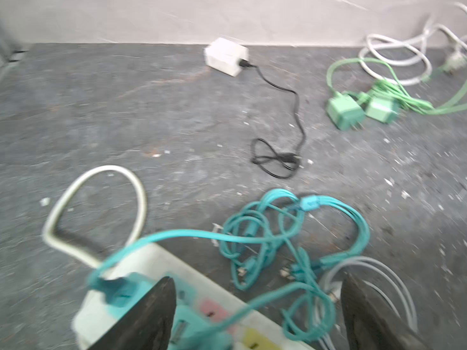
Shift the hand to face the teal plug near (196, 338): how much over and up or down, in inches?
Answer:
Left 1.5 in; down 2.3 in.
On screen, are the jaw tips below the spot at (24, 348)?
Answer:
No.
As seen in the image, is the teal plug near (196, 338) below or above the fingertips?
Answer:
Below.
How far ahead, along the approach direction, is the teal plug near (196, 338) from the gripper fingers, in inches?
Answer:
About 0.5 in.
